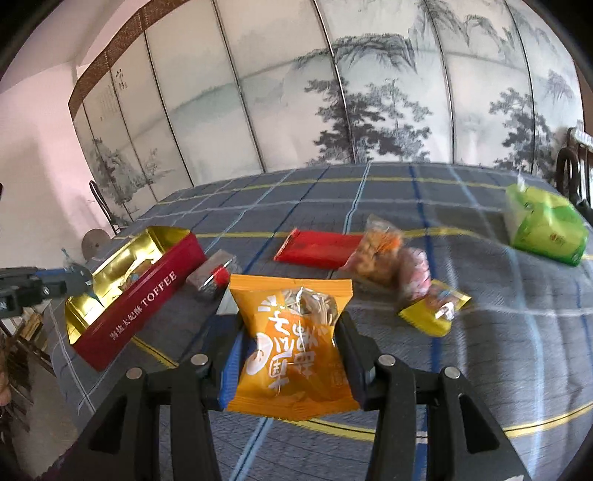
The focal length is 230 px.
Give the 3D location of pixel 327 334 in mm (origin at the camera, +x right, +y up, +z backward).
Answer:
(16, -35, -97)

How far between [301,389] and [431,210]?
12.35 inches

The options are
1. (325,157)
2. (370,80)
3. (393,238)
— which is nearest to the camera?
(393,238)

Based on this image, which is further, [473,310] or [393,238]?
[393,238]

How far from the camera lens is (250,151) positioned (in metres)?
1.121

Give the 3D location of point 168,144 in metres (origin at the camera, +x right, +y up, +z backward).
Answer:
(-0.785, 0.710, -1.175)

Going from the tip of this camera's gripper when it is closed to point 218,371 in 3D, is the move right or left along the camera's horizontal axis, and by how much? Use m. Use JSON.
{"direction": "left", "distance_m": 0.027}

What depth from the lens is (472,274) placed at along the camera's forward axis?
0.177 m

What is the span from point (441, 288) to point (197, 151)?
1.382m

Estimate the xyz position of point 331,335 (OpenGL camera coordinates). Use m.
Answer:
(0.018, -0.036, -0.097)

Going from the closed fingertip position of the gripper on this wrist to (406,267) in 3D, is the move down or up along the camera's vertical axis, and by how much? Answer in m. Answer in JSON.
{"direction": "up", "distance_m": 0.027}

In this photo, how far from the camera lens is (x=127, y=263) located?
0.350m

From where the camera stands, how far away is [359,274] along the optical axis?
0.660 feet

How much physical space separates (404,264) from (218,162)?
1271mm

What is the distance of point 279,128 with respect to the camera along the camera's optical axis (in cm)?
98.8

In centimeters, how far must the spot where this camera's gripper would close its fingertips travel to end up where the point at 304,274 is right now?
11.8

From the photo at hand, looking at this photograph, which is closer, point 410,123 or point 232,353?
point 232,353

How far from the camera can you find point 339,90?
76.5cm

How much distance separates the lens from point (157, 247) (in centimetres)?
39.7

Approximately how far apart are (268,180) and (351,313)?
480 mm

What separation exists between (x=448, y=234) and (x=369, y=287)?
0.125 m

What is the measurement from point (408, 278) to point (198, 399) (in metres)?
0.168

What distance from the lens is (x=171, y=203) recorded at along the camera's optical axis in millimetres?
691

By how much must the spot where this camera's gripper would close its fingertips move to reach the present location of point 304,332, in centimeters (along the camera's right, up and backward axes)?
(0.5, 0.2, 3.1)

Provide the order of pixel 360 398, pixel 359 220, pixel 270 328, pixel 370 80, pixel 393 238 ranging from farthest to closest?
pixel 370 80, pixel 359 220, pixel 393 238, pixel 270 328, pixel 360 398

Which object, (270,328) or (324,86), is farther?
(324,86)

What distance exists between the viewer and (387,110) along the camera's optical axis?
76.4cm
